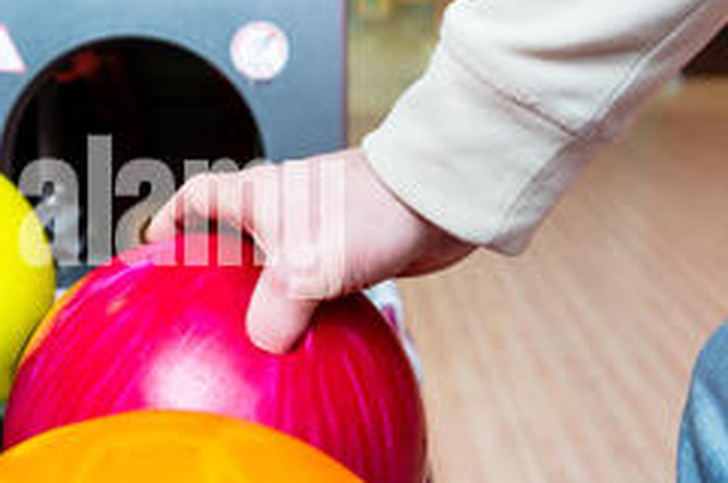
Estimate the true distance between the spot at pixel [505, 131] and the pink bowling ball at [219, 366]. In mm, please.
237
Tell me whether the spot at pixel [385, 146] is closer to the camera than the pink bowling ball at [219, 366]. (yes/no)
Yes.
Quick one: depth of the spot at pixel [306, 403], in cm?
88.7
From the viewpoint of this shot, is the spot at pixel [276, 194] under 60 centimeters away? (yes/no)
No.
